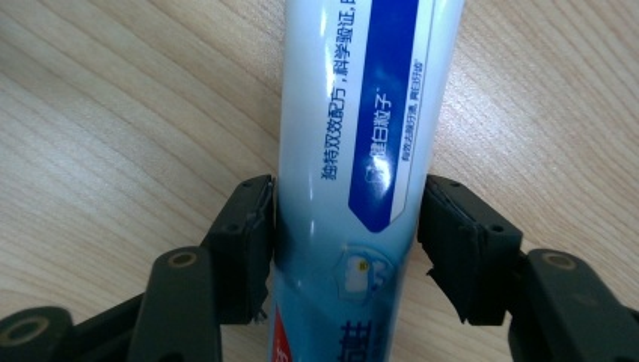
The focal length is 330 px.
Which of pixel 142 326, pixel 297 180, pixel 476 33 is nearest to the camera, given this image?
pixel 142 326

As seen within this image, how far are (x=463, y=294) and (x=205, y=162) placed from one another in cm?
8.4

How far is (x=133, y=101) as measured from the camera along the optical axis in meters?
0.103

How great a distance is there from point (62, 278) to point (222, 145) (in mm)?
78

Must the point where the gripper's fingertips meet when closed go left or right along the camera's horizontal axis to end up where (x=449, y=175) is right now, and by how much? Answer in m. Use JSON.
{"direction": "right", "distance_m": 0.036}

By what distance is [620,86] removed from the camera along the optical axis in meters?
0.104

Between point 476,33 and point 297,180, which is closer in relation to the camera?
point 297,180

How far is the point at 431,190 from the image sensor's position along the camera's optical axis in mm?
87

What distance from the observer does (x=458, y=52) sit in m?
0.101

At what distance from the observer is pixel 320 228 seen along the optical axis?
0.231ft

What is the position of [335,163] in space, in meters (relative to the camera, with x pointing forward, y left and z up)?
(0.068, -0.004, 0.004)

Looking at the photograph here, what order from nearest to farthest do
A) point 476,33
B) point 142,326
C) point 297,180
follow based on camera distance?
point 142,326
point 297,180
point 476,33

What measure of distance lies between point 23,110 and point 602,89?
0.185m

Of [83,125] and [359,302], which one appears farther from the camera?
[83,125]

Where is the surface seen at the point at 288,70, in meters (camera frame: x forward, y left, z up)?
(0.072, 0.007, 0.025)

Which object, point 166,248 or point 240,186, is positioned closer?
point 240,186

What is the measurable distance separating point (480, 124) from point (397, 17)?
0.191 ft

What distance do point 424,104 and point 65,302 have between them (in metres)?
0.140

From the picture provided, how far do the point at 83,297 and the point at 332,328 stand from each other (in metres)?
0.101

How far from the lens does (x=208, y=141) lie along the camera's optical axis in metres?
0.106

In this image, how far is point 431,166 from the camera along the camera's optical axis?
0.361ft

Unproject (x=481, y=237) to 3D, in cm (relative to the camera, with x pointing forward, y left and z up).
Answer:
(6.8, -3.4, -1.2)

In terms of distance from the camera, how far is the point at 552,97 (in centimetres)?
10.5

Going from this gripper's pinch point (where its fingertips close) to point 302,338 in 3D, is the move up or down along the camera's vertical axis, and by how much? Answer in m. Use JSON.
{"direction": "down", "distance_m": 0.028}

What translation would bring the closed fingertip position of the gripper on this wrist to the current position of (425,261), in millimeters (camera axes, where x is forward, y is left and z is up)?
(6, -30, -21)

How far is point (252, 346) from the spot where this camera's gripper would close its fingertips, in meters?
0.067

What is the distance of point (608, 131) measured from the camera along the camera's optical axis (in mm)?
108
